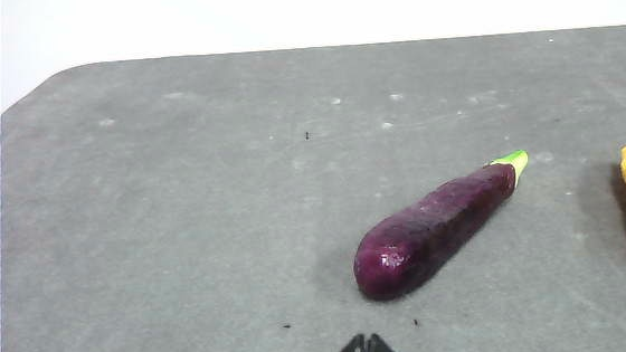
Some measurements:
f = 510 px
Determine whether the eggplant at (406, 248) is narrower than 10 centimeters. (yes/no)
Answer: Yes
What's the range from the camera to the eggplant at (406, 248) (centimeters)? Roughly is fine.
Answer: It's 27 centimeters away.
